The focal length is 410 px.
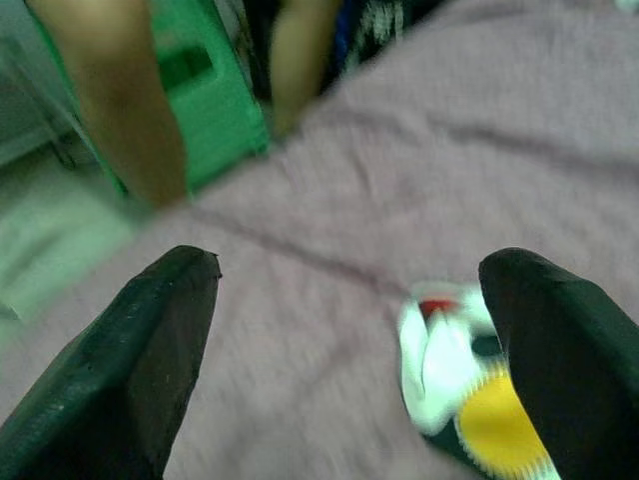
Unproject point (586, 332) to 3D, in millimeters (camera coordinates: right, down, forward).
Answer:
(42, 15, 64)

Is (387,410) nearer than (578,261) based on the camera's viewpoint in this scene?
Yes

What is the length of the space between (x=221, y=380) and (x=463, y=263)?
0.390 ft

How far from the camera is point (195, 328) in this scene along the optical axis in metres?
0.085

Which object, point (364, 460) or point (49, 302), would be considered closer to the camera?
point (364, 460)

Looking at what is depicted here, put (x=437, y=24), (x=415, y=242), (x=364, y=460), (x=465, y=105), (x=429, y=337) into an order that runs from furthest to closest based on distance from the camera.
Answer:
(x=437, y=24) → (x=465, y=105) → (x=415, y=242) → (x=429, y=337) → (x=364, y=460)

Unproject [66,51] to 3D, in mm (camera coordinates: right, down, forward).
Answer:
(-290, -214, 475)

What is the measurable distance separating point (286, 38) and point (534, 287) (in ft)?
2.731

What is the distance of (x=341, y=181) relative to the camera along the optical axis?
257 mm

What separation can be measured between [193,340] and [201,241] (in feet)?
0.503

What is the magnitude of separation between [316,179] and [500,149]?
11.6cm

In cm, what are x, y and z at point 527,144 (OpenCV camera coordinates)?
(12.9, -5.6, 25.0)

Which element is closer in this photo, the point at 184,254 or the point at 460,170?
the point at 184,254

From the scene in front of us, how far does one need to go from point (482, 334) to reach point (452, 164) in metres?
0.121

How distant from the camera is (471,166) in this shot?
0.800ft

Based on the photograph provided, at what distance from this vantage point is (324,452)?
0.448 ft

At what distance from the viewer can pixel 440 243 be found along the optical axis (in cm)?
20.2

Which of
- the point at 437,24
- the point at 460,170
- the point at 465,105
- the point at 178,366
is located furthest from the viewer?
the point at 437,24

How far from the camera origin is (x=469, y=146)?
0.847 ft

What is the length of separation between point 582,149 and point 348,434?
208 millimetres

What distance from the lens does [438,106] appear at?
0.986ft

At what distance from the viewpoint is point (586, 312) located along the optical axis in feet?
0.216

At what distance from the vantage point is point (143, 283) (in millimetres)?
74
